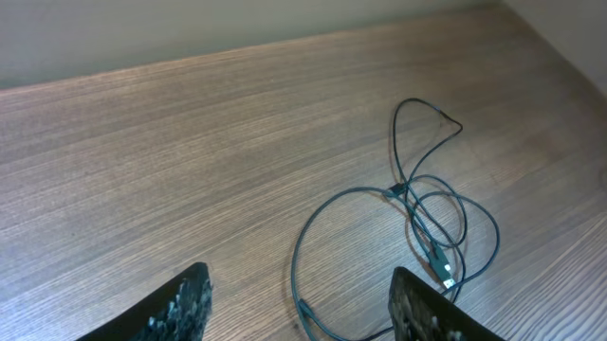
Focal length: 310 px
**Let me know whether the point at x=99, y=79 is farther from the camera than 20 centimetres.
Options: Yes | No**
Yes

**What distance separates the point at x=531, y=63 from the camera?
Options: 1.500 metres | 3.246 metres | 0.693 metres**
0.693 metres

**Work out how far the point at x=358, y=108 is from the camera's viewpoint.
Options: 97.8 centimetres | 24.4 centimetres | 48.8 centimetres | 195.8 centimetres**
48.8 centimetres

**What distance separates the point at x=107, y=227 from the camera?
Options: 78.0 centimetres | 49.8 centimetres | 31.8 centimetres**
31.8 centimetres

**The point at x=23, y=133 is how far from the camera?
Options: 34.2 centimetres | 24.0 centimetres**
34.2 centimetres

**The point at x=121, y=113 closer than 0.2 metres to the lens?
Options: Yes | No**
No

